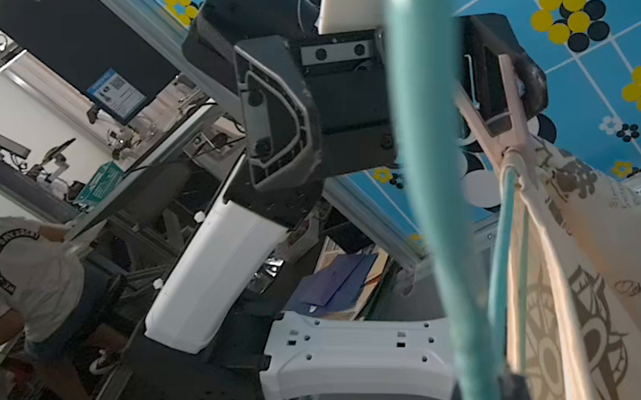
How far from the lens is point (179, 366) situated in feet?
1.74

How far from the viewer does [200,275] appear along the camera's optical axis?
46.6 centimetres

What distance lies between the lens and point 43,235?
2.60 meters

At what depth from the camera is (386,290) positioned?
94.2 centimetres

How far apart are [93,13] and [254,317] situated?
0.55 meters

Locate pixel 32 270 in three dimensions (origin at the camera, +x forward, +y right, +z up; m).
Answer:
(2.502, -1.038, -0.213)

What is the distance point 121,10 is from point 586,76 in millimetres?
615

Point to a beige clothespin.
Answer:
(514,134)

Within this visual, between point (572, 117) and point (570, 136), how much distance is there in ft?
0.11

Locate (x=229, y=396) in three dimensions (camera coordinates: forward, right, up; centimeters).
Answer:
(54.9, -6.9, -15.6)

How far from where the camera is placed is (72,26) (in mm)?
873

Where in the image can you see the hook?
(417, 47)

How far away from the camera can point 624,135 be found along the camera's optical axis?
698 mm

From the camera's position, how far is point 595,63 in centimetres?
63.6

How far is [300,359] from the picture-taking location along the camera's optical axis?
0.54 meters
